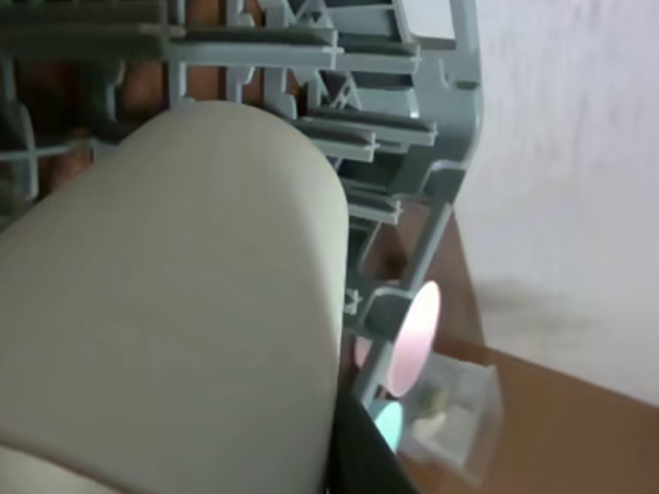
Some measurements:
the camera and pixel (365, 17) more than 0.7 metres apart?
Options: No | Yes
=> No
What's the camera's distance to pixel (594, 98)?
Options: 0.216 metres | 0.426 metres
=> 0.426 metres
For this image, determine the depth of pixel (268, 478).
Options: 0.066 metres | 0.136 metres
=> 0.066 metres
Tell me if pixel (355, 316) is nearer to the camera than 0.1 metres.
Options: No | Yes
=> No
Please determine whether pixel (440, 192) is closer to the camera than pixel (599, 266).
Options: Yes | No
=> Yes
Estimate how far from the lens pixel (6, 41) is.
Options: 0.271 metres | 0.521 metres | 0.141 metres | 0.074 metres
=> 0.141 metres
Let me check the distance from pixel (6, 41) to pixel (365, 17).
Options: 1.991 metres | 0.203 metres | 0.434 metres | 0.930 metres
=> 0.203 metres
